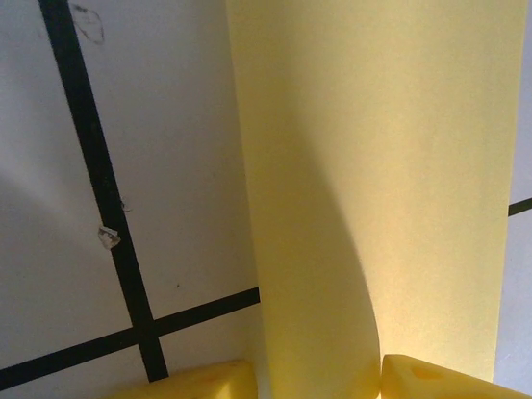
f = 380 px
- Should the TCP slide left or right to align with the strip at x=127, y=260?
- Left!
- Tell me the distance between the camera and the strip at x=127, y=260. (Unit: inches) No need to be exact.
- Estimated at 3 inches.
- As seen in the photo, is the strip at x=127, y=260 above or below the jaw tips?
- The strip at x=127, y=260 appears above the jaw tips in the photo.
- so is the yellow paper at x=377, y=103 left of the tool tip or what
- no
